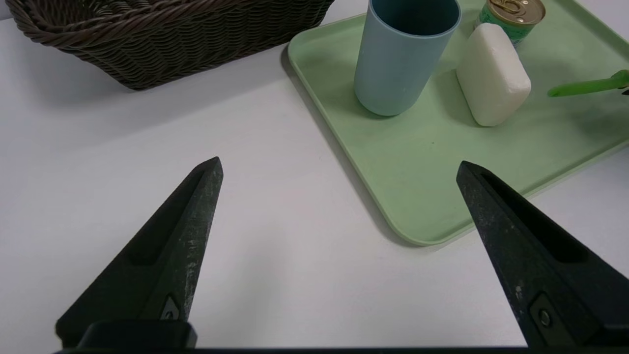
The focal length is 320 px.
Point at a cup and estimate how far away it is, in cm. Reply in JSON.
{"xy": [401, 59], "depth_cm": 24.7}
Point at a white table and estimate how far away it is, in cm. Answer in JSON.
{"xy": [275, 245], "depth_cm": 26.1}
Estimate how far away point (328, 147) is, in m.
0.306
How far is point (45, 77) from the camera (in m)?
0.328
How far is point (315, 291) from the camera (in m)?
0.246
